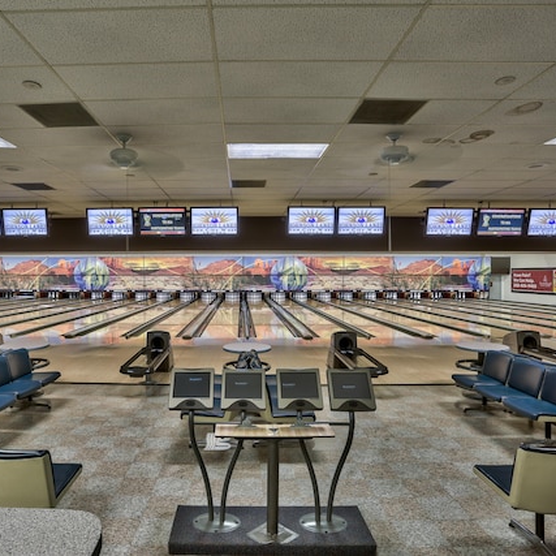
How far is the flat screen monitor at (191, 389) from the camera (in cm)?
210.3
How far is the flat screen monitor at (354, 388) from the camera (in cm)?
209.2
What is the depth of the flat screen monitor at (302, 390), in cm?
211.7
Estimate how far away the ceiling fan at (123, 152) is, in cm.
402.7
